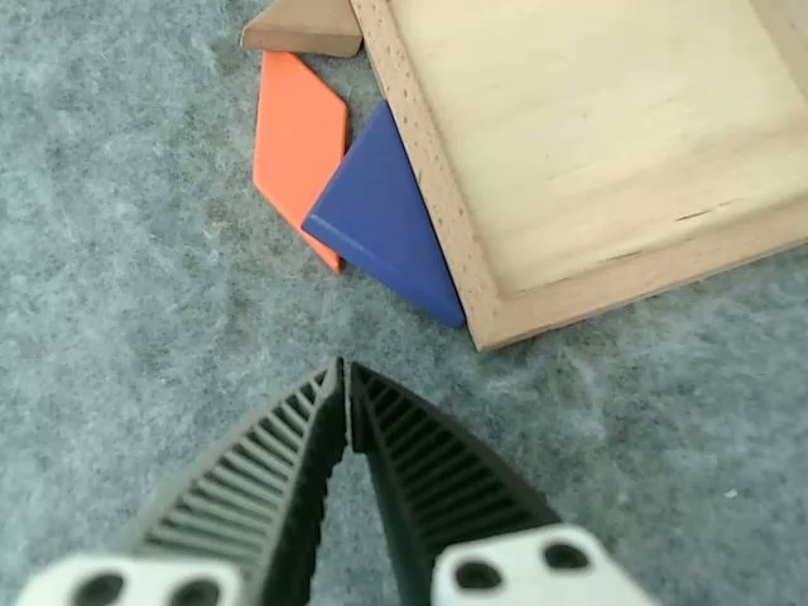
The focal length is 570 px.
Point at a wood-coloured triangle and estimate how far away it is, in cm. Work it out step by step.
Position in the image: (302, 25)
Opposite edges: (244, 29), (359, 29)
Apparent span = 359 − 244 = 115 px
Physical span ≈ 3.0 cm
Distance from the camera = focal length × physical span ÷ apparent span = 570 × 3.0 ÷ 115 = 14.9 cm
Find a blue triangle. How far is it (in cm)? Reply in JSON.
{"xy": [379, 215], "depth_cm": 13.5}
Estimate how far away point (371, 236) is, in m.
0.134
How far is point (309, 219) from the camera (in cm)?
13.6
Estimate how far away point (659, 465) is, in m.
0.132
